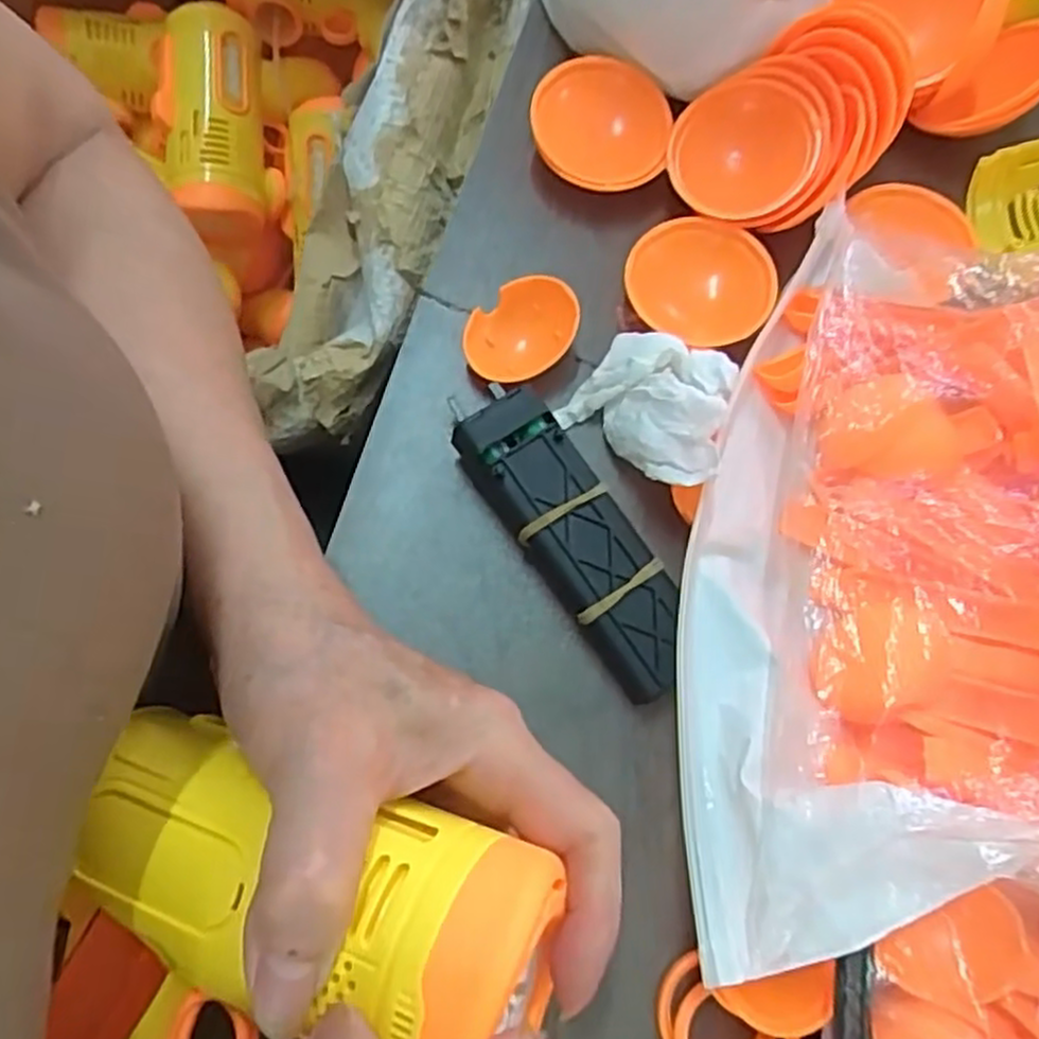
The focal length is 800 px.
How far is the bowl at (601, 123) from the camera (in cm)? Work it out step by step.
Edges: (529, 123), (673, 123)
True size ≈ 5.7 cm
Size in pixels = 673 − 529 = 144 px
Distance = focal length × true size / size in pixels = 800 × 5.7 / 144 = 31.7 cm
